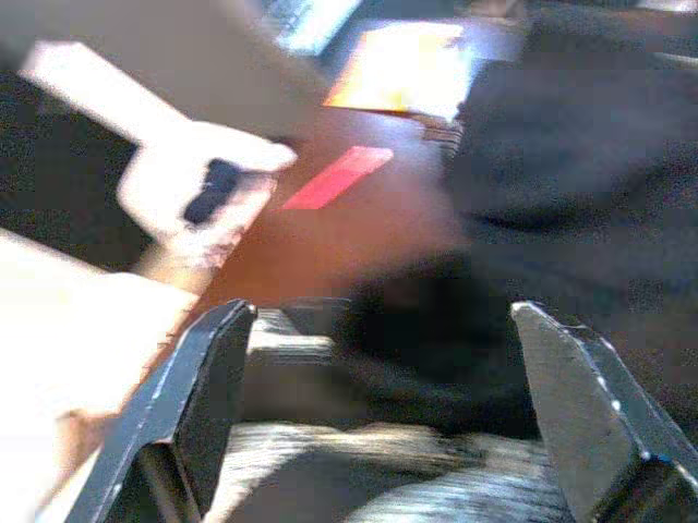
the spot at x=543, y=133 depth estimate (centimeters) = 22.3
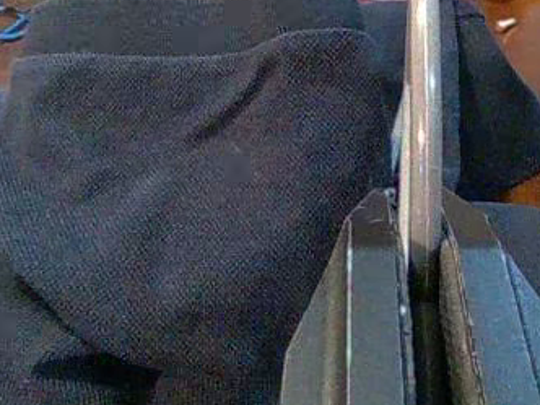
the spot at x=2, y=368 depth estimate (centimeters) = 17.8
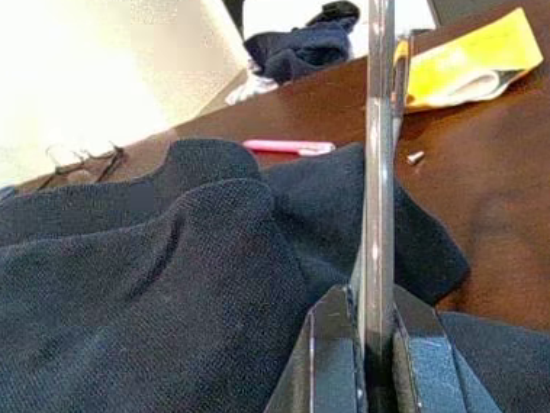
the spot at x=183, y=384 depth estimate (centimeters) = 14.1
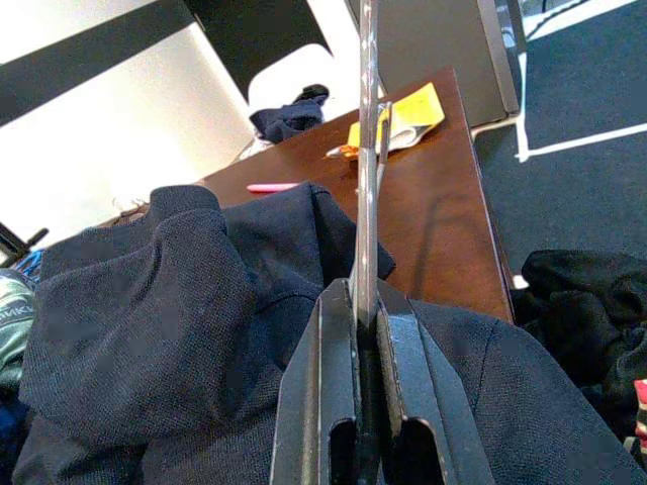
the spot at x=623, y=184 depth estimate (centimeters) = 101.9
